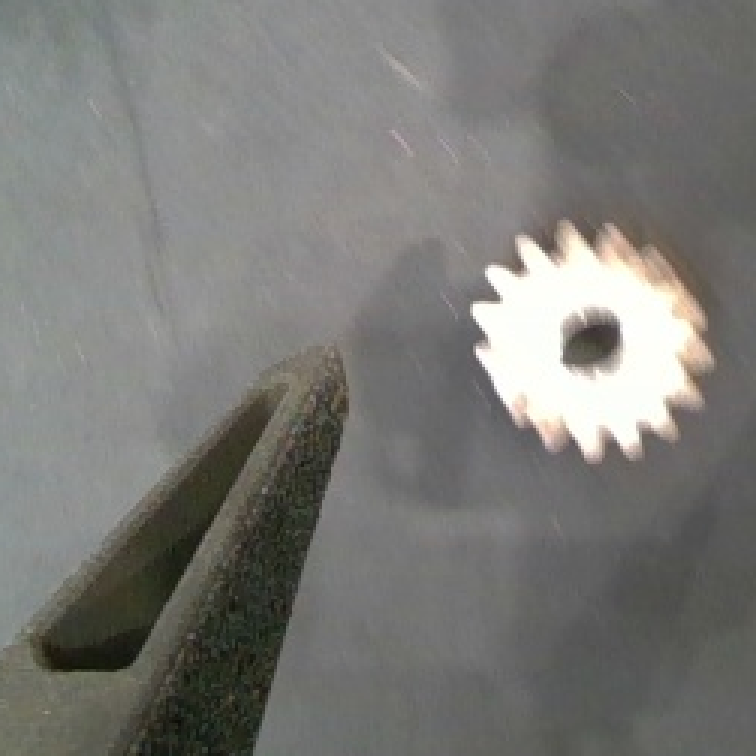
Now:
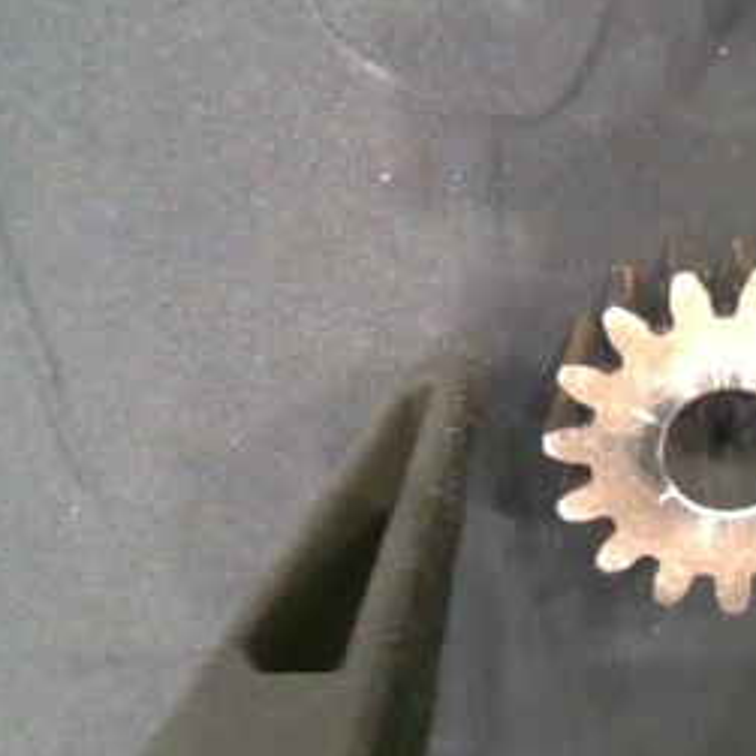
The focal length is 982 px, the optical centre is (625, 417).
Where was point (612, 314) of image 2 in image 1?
[525, 245]
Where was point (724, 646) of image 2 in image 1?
[576, 475]
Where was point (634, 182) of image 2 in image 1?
[553, 165]
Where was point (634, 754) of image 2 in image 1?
[508, 543]
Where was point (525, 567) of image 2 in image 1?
[452, 405]
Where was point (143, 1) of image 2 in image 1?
[256, 3]
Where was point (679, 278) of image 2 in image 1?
[565, 229]
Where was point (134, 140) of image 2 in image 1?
[235, 88]
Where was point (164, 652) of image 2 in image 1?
[198, 432]
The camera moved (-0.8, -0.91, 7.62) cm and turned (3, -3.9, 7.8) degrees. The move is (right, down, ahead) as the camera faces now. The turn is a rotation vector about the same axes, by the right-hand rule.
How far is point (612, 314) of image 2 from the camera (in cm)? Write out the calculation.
Same point in image 1: (525, 245)
Lens distortion: small
Corrected for the turn = (525, 245) rotated by (-3, 3.9, -7.8) degrees = (574, 309)
Shift in x = 574 - 612 = -38 px
Pixels from centre = 574 - 625 = -51 px
Depth = (focal length * move right - pixels from centre * move ahead) / shift = (982 * (-0.8) - (-51) * 7.62) / (-38) = (-785.6 - (-388.62)) / (-38) = -396.98 / (-38) = 10.4 cm
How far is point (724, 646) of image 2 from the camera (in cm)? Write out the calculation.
Same point in image 1: (576, 475)
Lens distortion: small
Corrected for the turn = (576, 475) rotated by (-3, 3.9, -7.8) degrees = (654, 528)
Shift in y = 528 - 646 = -118 px
Pixels from centre = 528 - 417 = 111 px
Depth = (focal length * move down - pixels from centre * move ahead) / shift = (982 * (-0.91) - 111 * 7.62) / (-118) = (-893.62 - 845.82) / (-118) = -1739.44 / (-118) = 14.7 cm
